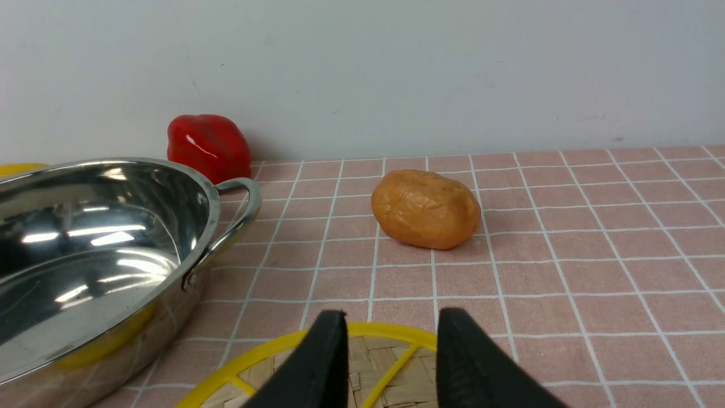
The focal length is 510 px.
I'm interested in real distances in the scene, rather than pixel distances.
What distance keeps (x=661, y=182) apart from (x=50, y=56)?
2.153 feet

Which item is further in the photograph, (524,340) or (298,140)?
(298,140)

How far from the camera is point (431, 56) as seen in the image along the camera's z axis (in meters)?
0.53

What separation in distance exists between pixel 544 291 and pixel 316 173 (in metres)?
0.29

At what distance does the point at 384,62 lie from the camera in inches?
21.18

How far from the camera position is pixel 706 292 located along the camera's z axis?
354mm

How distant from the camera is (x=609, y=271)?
1.252 feet

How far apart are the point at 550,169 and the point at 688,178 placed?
0.403 ft

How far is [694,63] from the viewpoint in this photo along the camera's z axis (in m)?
0.50

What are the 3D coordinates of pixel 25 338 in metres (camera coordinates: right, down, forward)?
(-0.256, 0.092, 0.379)

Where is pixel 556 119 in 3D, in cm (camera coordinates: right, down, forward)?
(19.6, -10.1, 55.1)

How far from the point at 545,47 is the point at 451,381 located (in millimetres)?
482

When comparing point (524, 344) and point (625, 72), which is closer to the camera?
point (524, 344)

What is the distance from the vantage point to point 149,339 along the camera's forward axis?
0.31 m

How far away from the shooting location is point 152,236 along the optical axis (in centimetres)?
44.0

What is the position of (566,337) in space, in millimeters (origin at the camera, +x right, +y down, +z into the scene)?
(124, 79, 330)

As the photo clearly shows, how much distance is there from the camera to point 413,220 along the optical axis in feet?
1.33

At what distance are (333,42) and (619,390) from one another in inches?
16.10

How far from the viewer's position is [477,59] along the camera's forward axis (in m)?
0.53

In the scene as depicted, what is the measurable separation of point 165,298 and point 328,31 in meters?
0.33
